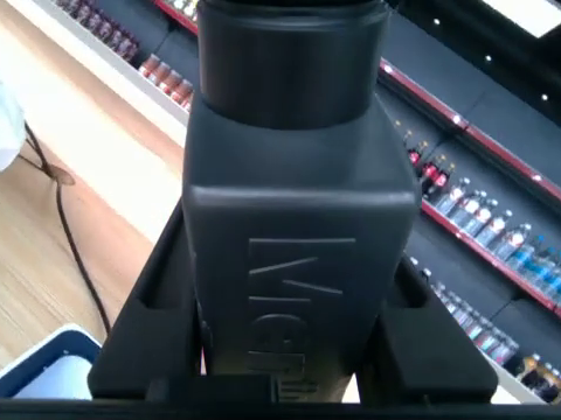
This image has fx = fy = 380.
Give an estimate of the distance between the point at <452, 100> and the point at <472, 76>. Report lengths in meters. The distance is about 0.142 m.
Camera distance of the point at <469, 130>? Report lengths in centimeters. About 181.2 cm from the camera.
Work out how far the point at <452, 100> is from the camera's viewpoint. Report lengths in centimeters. Roughly 194.8 cm.
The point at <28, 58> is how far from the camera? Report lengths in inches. The depth is 20.9 in.
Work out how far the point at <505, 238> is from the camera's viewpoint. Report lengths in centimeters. Somewhere near 171.8 cm.
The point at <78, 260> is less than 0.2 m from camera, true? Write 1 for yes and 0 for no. 0
